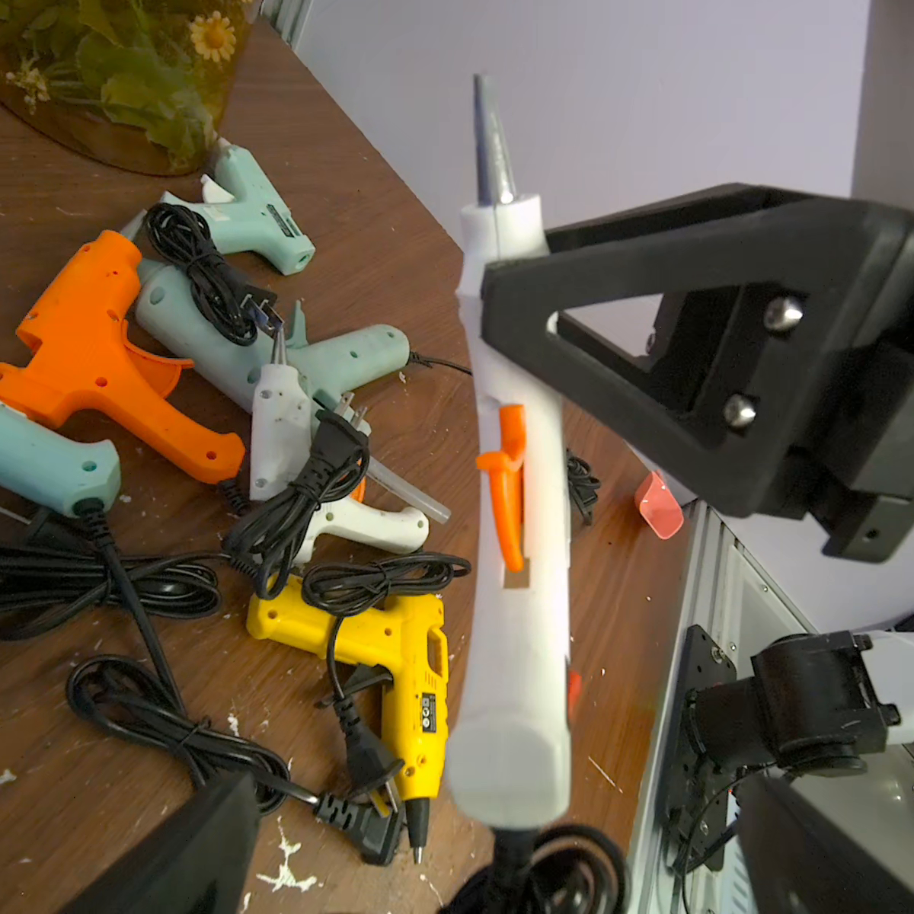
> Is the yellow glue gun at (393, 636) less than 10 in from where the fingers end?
Yes.
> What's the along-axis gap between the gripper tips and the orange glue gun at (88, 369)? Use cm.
18.5 cm.
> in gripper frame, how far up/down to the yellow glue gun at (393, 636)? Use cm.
Down: 11.0 cm.
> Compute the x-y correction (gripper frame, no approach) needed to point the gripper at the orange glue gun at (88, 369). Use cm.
Left: 19.4 cm / up: 2.7 cm.
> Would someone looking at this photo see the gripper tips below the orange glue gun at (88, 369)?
Yes.
